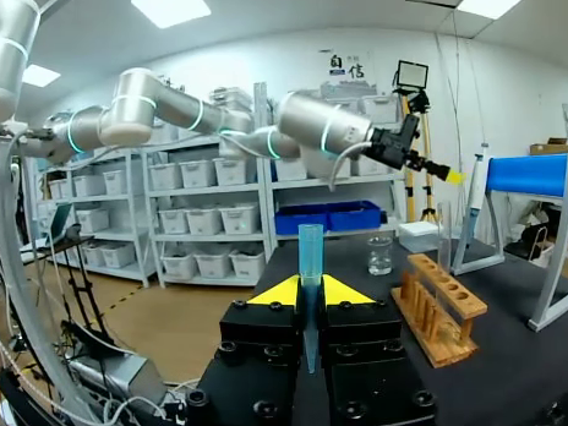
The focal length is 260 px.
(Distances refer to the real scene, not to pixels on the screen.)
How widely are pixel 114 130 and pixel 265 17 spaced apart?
2373 mm

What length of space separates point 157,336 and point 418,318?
179.0cm

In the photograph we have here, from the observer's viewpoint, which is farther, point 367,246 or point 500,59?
point 500,59

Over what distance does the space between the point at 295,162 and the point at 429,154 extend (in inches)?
46.73

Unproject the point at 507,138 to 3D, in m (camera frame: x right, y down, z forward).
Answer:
(2.711, -0.831, 2.176)

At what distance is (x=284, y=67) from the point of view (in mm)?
2412

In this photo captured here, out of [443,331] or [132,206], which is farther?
[132,206]

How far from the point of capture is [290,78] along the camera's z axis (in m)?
2.422

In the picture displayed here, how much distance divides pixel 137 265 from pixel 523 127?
508.0 cm

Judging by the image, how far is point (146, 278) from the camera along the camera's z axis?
2381mm

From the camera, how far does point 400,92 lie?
66.11 inches

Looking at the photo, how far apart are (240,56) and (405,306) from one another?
286.7 centimetres

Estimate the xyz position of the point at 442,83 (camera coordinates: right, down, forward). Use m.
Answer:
(1.745, -1.409, 2.207)

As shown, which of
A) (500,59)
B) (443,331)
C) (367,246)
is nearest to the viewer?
(443,331)

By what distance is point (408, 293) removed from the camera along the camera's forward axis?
405 mm

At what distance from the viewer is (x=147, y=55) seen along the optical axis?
2447 mm

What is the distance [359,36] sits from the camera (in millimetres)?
2248

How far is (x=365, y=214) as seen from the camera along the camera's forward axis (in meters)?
1.952

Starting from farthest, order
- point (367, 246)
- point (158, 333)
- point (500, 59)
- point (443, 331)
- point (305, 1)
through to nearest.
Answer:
point (500, 59) > point (305, 1) > point (158, 333) > point (367, 246) > point (443, 331)

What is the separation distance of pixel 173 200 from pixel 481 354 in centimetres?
291.6

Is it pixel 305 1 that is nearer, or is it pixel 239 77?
pixel 305 1

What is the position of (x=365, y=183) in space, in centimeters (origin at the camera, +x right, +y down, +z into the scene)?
(81.9, -29.7, 250.7)

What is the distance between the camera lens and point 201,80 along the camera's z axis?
2.544 meters
